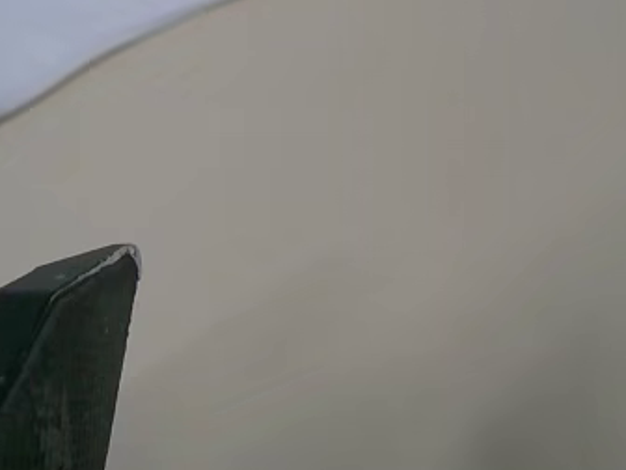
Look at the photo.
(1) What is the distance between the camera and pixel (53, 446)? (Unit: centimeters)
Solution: 7.1 cm
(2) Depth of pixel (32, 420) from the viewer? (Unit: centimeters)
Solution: 6.7 cm
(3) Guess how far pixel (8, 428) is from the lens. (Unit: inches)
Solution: 2.5 in
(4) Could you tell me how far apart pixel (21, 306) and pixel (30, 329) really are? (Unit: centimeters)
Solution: 0.5 cm
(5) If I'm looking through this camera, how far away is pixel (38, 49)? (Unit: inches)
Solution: 8.9 in
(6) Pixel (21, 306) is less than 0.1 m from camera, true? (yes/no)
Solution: yes
